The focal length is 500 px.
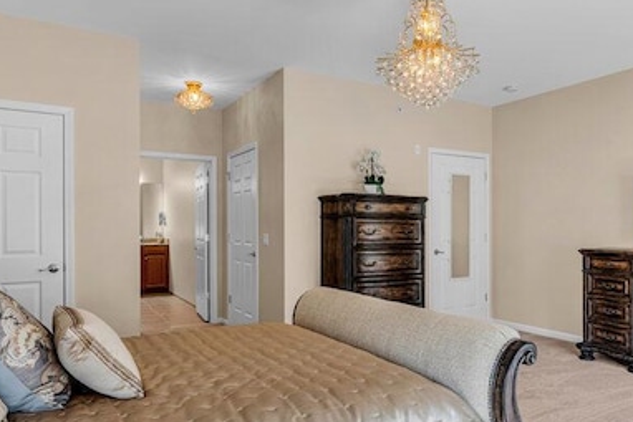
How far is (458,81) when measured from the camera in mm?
3045

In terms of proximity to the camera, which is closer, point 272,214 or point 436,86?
point 436,86

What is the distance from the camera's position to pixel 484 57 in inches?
175

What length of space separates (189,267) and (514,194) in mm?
5248

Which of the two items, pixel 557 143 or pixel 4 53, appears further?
pixel 557 143

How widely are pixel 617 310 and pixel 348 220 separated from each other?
8.02 ft

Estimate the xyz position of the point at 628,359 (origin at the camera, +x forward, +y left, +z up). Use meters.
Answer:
(3.96, -2.60, -1.24)

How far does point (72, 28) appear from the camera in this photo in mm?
4052

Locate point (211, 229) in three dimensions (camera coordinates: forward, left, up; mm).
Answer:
(6555, 1319, -243)

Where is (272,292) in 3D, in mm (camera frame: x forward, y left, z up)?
(5005, 419, -809)

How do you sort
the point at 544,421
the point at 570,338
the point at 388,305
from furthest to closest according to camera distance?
1. the point at 570,338
2. the point at 544,421
3. the point at 388,305

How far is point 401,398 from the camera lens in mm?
1482

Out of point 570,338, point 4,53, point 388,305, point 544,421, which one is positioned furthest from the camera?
point 570,338

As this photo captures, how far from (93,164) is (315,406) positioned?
3.29 m

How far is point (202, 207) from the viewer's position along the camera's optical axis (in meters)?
6.92

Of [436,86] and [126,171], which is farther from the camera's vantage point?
[126,171]

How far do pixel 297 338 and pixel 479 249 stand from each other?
13.9 feet

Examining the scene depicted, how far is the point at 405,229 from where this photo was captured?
4.68 metres

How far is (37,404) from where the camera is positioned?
1.48 metres

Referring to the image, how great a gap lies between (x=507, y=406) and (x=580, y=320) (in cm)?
400

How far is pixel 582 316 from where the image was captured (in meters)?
4.88

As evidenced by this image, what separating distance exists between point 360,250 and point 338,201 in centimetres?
49

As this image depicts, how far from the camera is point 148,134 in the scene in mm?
6163
